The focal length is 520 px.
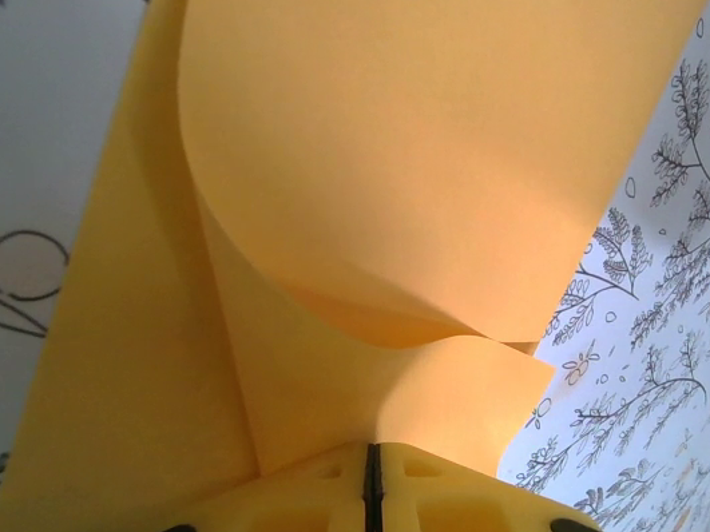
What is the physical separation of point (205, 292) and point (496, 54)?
55 mm

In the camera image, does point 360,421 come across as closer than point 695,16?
Yes

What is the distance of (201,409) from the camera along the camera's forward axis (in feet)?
0.223

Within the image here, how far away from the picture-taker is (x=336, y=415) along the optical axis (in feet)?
0.272

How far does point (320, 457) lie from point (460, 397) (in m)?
0.035

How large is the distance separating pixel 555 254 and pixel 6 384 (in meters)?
0.096

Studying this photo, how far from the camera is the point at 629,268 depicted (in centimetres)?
13.4

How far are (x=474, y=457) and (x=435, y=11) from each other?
0.301 ft

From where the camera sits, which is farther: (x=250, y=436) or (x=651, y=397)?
(x=651, y=397)

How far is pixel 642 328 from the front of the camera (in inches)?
6.12

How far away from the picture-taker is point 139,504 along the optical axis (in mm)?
67

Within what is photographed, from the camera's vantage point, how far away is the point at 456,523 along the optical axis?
0.070 meters

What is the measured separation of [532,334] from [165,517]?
0.266 feet

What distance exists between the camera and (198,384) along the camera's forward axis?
6.6 cm

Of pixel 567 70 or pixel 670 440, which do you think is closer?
pixel 567 70

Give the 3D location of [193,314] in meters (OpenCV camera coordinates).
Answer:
(-0.019, 0.006, 0.063)

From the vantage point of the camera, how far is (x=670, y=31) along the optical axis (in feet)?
0.348

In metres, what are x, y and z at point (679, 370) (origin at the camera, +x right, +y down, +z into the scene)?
(0.125, 0.040, 0.196)

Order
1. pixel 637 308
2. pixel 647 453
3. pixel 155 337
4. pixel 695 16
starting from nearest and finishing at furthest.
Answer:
pixel 155 337, pixel 695 16, pixel 637 308, pixel 647 453

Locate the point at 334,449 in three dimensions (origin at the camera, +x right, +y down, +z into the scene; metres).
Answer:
(-0.003, 0.030, 0.085)

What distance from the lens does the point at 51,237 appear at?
0.051 m

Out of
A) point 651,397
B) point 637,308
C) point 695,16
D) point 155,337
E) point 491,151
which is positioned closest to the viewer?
point 155,337
